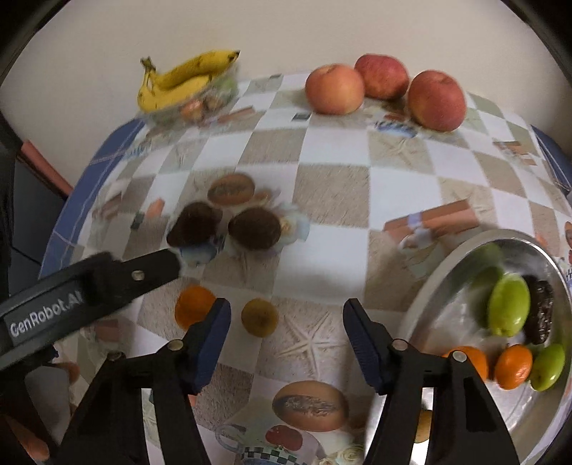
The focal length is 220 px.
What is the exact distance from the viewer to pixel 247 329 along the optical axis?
0.138 m

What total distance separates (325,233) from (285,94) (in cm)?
24.8

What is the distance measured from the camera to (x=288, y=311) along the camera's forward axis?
153mm

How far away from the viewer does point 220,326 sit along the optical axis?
97mm

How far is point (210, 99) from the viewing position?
27.0cm

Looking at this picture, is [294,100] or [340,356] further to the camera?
[294,100]

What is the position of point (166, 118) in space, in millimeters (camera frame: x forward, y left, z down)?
(298, 209, -225)

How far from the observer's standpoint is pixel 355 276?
0.152 m

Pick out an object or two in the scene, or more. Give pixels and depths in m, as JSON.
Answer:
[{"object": "small brownish fruit", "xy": [259, 317], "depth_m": 0.136}, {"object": "metal bowl", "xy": [440, 279], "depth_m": 0.106}]

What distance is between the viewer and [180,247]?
19.3cm

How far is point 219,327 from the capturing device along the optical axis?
0.096m

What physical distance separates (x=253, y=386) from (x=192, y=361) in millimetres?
88

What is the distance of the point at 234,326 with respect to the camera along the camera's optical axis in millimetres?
156

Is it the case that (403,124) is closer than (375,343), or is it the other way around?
(375,343)

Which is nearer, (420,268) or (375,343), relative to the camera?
(375,343)

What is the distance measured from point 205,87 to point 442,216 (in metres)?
0.344

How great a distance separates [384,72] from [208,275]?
31.1 cm

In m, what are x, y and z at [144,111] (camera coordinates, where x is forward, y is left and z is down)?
(0.277, 0.250, -0.239)
